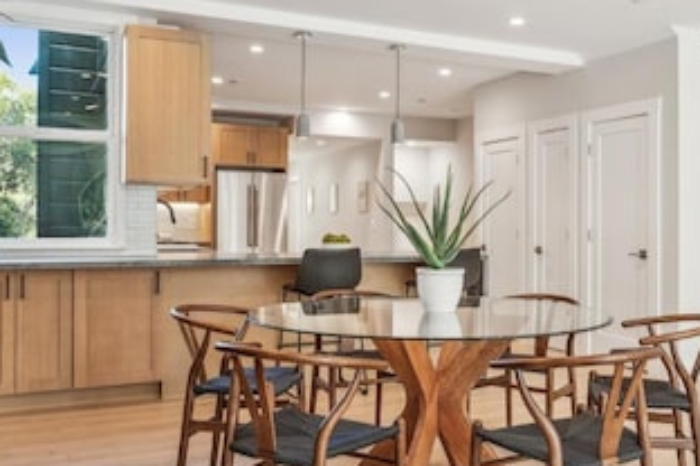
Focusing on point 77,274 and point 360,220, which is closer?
point 77,274

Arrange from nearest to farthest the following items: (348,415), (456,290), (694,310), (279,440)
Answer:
(279,440)
(456,290)
(348,415)
(694,310)

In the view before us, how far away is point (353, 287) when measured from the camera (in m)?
5.27

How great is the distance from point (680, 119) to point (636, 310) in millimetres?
1480

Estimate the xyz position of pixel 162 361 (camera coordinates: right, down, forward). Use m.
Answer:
(-1.12, 0.79, 5.09)

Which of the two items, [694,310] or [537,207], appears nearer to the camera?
[694,310]

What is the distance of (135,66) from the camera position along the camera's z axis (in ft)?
17.0

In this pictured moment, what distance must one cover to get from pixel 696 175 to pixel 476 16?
1.98 meters

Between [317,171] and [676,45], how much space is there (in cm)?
646

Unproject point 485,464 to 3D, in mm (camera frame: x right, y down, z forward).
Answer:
(414, 700, 2400)

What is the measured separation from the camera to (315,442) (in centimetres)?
237

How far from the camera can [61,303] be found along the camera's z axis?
4875mm

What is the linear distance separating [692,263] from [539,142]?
6.60 ft

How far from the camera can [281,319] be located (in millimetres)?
3067

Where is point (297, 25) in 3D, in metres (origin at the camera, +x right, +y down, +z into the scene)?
(-0.34, -1.40, 5.45)

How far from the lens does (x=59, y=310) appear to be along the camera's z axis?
4.87 meters

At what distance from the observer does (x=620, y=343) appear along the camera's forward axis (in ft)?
19.9

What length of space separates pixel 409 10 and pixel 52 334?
2.95m

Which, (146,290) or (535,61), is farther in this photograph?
(535,61)

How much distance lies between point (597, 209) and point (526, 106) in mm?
1416

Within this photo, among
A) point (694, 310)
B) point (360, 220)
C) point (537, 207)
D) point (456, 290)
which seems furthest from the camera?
point (360, 220)

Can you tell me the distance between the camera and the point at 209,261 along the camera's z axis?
16.9 feet

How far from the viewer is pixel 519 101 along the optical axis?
7381 millimetres
